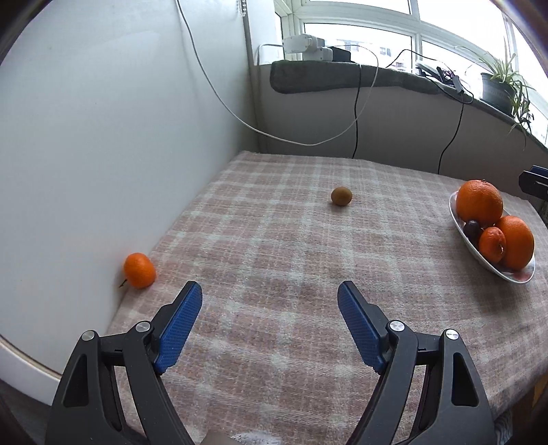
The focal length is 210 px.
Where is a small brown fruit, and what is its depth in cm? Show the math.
Position in the image: (341, 196)
Opposite edges: (330, 194), (352, 198)
Span in pixels = sqrt((352 - 330)**2 + (198 - 194)**2) = 22 px
Physical span ~ 2.9 cm
Depth = focal length * physical span / span in pixels = 210 * 2.9 / 22 = 27.7 cm
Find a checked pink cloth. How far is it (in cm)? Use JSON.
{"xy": [274, 240], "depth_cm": 22.5}
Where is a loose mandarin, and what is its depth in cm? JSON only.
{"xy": [138, 270], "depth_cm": 17.7}
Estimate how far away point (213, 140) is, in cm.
33.5
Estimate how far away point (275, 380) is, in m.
0.119
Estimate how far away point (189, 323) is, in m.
0.092
